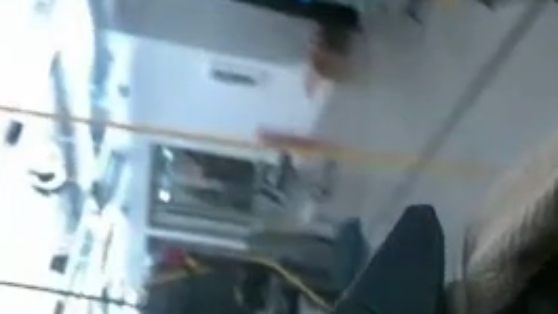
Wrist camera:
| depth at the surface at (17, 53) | 427.6cm. |
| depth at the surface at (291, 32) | 523.9cm. |
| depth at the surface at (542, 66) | 297.7cm. |
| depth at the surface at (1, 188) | 422.8cm. |
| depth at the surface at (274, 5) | 518.4cm. |
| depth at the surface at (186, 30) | 515.0cm. |
